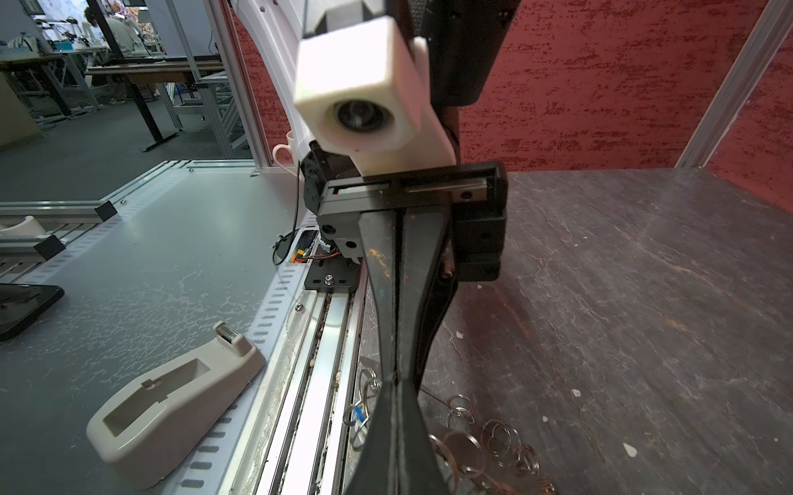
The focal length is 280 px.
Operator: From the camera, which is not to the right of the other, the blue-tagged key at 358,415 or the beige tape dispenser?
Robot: the beige tape dispenser
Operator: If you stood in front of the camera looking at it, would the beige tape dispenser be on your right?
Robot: yes
